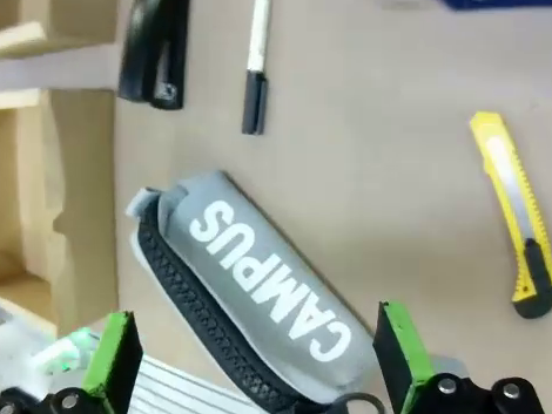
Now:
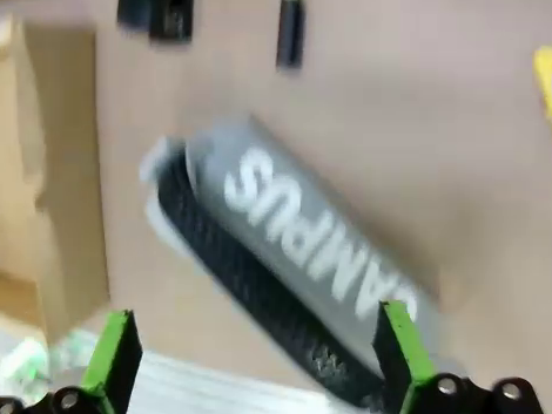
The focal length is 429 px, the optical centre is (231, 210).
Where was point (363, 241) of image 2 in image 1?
[307, 279]
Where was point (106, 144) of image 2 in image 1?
[119, 181]
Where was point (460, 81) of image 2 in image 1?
[400, 141]
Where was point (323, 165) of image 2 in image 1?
[280, 212]
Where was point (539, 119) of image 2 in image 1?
[479, 175]
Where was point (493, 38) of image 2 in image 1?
[434, 99]
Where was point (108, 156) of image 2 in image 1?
[121, 191]
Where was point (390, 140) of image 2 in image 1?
[336, 192]
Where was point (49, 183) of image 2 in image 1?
[67, 211]
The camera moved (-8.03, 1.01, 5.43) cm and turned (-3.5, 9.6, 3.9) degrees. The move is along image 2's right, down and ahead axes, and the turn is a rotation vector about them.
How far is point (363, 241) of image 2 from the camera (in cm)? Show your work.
Same point in image 1: (307, 279)
Lens distortion: small
Without the rotation = (307, 279) rotated by (3.5, -9.6, -3.9) degrees = (238, 249)
Disparity in x = 238 - 363 = -125 px
Pixels from centre = 238 - 231 = 7 px
Depth = (focal length × move right - pixels from centre × move ahead) / disparity = (429 × (-8.03) - 7 × 5.43) / (-125) = (-3444.87 - 38.01) / (-125) = -3482.88 / (-125) = 27.9 cm
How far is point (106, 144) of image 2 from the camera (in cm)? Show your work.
Same point in image 1: (119, 181)
Lens distortion: small
Without the rotation = (119, 181) rotated by (3.5, -9.6, -3.9) degrees = (34, 163)
Disparity in x = 34 - 106 = -72 px
Pixels from centre = 34 - 231 = -197 px
Depth = (focal length × move right - pixels from centre × move ahead) / disparity = (429 × (-8.03) - (-197) × 5.43) / (-72) = (-3444.87 - (-1069.71)) / (-72) = -2375.16 / (-72) = 33.0 cm
